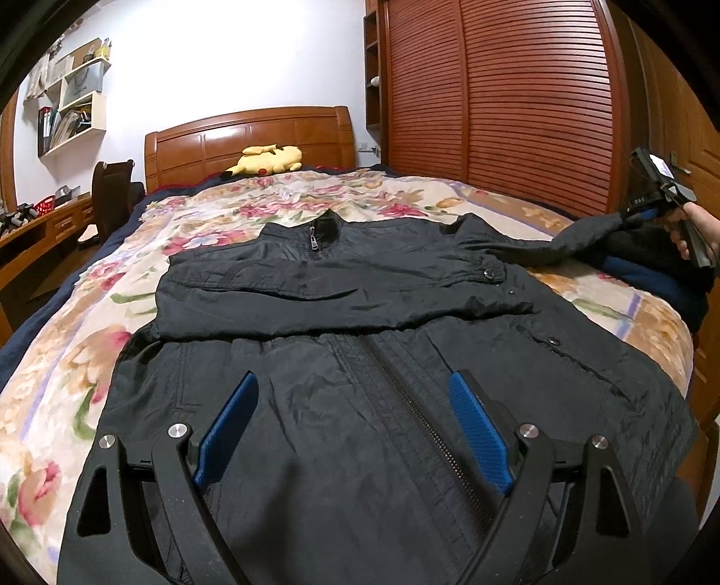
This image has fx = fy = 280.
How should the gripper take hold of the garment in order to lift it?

Pinch a fold of the fabric away from the zips and lift it slowly.

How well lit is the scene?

The scene is brightly and fairly evenly lit, so the main objects are clearly visible.

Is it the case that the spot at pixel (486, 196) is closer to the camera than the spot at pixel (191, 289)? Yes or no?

No

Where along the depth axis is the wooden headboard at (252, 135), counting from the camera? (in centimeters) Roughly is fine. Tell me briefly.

Roughly 145 centimeters from the viewpoint.

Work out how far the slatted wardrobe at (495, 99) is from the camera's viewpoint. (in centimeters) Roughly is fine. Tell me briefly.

The slatted wardrobe at (495, 99) sits about 75 centimeters away.

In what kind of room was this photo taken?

A bedroom.

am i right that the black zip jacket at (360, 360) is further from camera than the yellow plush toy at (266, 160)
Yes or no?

No

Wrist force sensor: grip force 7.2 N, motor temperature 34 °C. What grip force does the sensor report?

7.2 N.

